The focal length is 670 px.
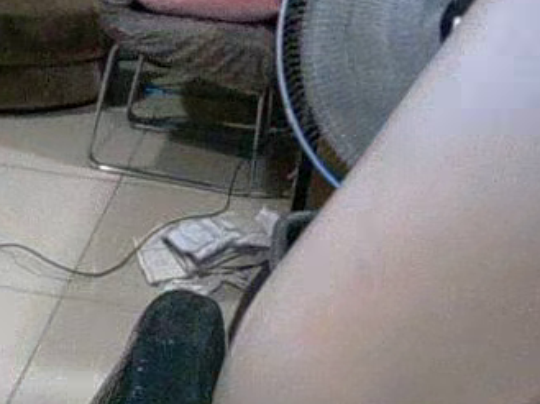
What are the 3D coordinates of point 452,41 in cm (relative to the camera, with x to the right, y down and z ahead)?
(1.7, -1.5, 6.7)

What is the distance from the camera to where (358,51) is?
0.743m

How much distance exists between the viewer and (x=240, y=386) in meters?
0.061

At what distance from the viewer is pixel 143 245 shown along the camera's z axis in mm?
1331

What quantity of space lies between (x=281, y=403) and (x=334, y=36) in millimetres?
718

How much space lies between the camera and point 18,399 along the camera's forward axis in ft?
3.088

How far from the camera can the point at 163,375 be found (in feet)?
0.203

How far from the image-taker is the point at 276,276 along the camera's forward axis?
6.4cm

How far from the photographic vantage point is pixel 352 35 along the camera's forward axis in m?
0.743

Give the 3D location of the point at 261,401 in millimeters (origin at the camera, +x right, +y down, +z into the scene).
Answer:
(-1, 18, 59)

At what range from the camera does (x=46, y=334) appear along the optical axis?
107.0 centimetres

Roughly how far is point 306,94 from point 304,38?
60 mm
